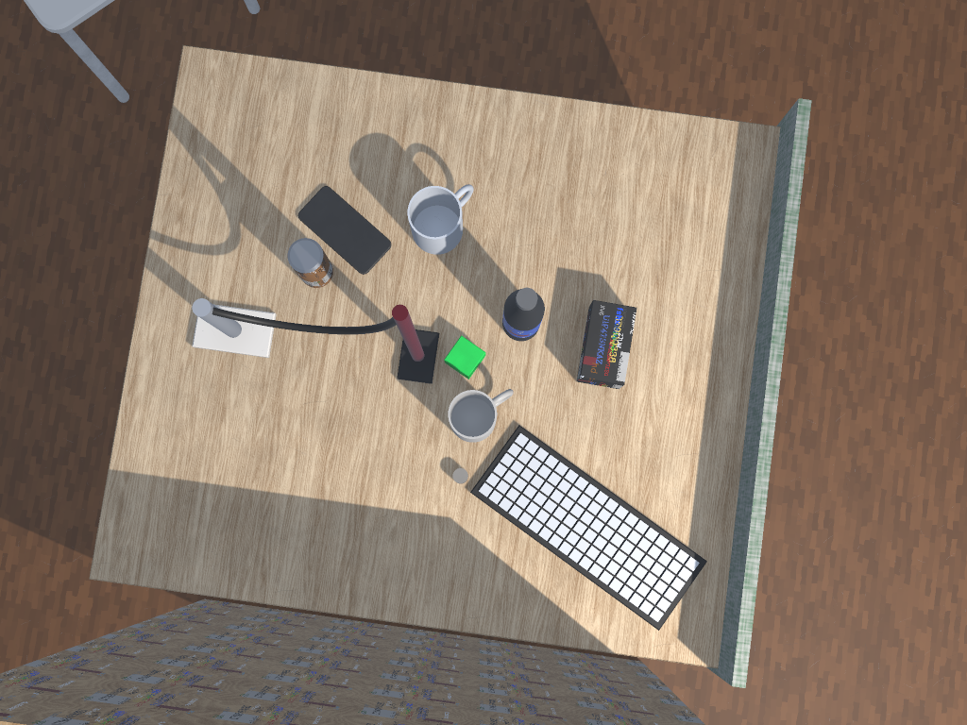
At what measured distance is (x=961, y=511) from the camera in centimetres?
276.0

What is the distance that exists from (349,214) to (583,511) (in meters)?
0.60

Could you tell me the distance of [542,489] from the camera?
1.84 m

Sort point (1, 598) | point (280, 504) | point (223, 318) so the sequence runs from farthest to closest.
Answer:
point (1, 598) → point (280, 504) → point (223, 318)

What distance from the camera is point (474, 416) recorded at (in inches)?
73.64

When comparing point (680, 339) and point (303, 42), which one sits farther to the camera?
point (303, 42)

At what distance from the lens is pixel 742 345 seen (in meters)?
1.89

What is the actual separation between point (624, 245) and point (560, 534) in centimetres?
47.0

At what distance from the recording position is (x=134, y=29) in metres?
2.88

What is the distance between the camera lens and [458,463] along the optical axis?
6.123 feet

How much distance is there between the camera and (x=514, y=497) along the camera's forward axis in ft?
6.05

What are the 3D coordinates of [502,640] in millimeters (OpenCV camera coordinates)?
(44, 635, 2723)

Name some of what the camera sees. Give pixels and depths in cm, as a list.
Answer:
- phone (345, 229): 189.9 cm
- mug (437, 218): 190.6 cm

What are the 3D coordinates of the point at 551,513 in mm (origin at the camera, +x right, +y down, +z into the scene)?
(106, 233, 1844)

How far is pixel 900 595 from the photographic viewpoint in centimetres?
273.8

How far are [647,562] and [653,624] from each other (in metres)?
0.10

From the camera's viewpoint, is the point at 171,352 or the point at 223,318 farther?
the point at 171,352

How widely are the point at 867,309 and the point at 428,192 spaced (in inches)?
55.46
